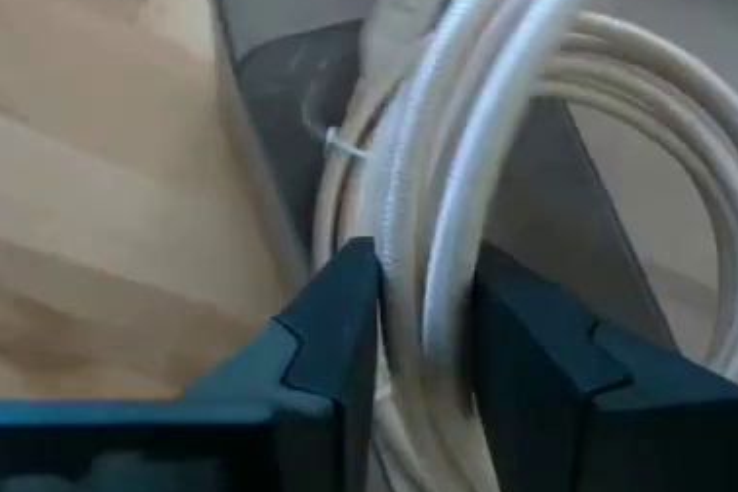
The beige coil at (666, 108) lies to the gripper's right.
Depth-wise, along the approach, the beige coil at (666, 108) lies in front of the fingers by 4cm.
